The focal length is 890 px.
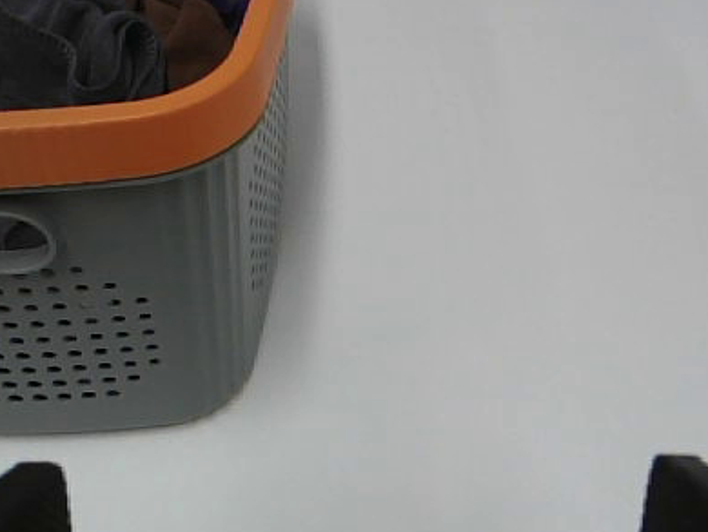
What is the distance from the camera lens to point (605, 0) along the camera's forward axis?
0.717 m

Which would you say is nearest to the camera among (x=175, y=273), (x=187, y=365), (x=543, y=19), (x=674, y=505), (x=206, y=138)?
(x=674, y=505)

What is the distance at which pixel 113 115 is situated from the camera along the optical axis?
278 millimetres

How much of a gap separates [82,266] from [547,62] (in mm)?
430

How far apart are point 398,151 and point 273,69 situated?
0.256 m

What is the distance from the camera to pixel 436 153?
0.577 meters

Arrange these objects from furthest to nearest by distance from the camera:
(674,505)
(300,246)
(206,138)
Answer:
1. (300,246)
2. (206,138)
3. (674,505)

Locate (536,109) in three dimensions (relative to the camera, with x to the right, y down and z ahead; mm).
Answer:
(124, -106, 614)

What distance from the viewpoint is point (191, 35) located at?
0.493 metres

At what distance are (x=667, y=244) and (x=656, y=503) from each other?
17.18 inches

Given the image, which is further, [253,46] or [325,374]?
[325,374]

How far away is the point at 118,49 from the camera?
0.448 m

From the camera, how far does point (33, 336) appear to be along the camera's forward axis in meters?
0.357

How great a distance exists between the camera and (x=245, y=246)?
382mm

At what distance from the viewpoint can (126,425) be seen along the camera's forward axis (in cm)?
41.6

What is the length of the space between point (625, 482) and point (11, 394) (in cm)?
27.8

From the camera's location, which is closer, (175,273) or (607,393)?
(175,273)

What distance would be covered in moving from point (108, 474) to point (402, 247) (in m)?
0.207

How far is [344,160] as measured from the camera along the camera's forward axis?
56.9 centimetres

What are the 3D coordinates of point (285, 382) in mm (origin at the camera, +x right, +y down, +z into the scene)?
(-34, 58, 446)

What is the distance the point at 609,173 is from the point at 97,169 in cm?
37.4

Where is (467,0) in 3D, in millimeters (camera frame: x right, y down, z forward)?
(89, -208, 712)

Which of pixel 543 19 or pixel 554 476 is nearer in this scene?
pixel 554 476
